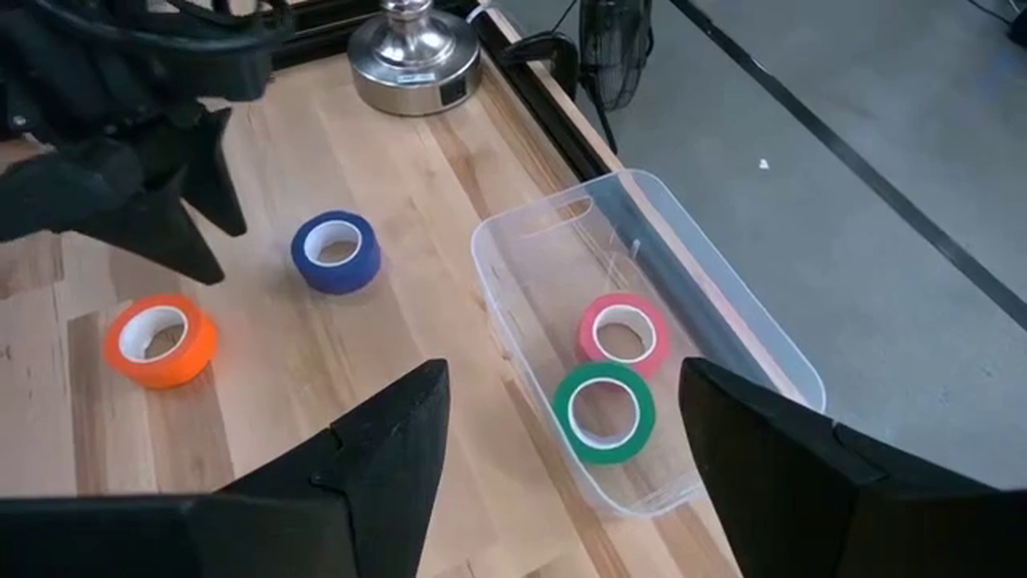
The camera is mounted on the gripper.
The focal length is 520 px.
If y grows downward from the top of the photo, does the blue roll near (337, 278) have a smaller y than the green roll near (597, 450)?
Yes
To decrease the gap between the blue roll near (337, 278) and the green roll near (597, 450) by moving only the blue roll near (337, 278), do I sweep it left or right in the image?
Right
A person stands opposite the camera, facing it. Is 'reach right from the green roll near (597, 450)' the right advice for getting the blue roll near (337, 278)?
Yes
